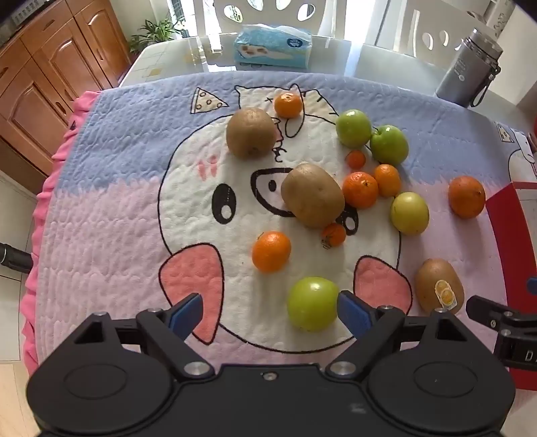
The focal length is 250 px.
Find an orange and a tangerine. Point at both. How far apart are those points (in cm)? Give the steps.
Orange: at (271, 251), depth ≈ 22.4 cm
Tangerine: at (467, 198), depth ≈ 23.9 cm
Offset in the image plane ≈ 25.3 cm
Depth offset = 23.9 - 22.4 = 1.5 cm
Distance = √(offset in the image plane² + depth offset²) = √(25.3² + 1.5²) = 25.3 cm
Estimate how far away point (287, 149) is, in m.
0.292
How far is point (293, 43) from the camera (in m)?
0.336
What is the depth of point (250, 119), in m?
0.256
